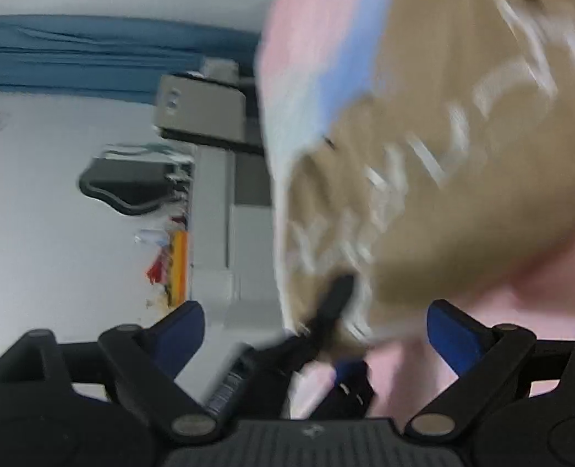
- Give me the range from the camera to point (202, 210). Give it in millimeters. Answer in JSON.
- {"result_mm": 1452}
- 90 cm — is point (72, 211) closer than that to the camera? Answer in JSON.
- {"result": false}
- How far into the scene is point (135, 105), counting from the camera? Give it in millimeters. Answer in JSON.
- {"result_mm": 2124}
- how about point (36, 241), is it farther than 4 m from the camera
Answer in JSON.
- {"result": false}
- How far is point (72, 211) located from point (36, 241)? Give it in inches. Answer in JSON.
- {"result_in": 9.1}
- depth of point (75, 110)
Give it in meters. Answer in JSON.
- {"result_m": 1.997}
